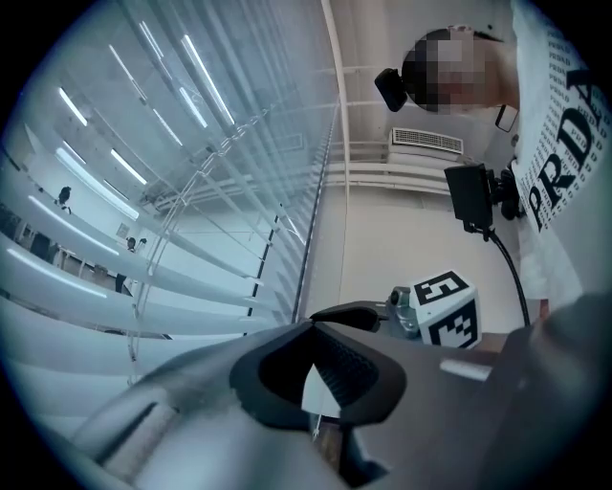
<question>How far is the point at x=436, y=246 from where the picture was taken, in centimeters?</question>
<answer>Somewhere near 151.0 cm.</answer>
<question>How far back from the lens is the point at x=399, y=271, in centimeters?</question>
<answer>That's 148.4 cm.</answer>
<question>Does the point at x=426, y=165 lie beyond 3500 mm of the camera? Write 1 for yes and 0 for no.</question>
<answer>0</answer>
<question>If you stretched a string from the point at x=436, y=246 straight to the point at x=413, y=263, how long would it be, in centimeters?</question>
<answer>That's roughly 46.3 cm.</answer>
